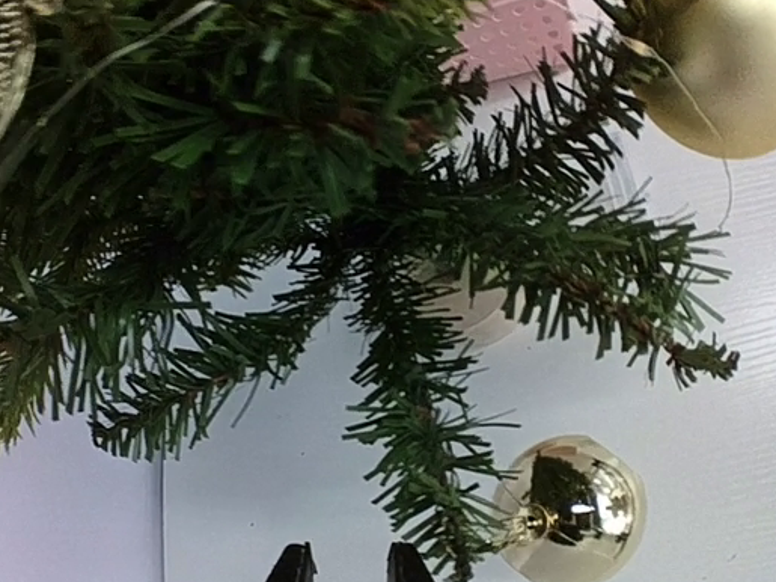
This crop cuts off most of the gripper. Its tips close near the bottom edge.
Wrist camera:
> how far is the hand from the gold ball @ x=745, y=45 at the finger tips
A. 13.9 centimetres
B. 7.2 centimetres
A
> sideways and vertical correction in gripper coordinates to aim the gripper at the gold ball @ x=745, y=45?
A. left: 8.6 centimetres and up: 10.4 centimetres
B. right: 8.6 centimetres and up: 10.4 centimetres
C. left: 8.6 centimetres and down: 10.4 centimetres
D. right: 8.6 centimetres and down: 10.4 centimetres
B
